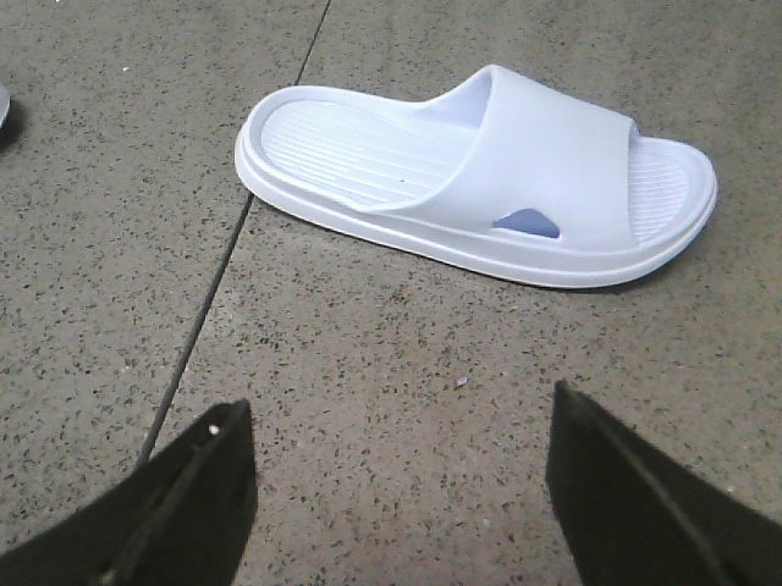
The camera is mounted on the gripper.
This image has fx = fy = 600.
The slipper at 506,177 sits 18.0 cm from the gripper's fingertips.
